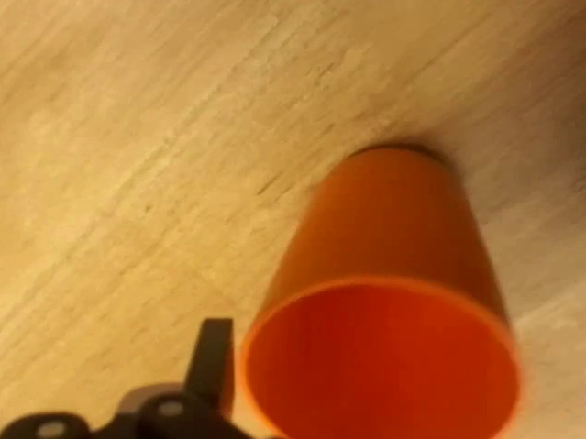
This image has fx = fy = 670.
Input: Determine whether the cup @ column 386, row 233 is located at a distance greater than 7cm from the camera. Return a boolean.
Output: true
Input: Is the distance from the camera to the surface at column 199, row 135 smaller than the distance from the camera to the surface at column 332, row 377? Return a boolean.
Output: false
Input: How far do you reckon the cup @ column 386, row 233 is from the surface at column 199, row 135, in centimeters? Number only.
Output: 10.0
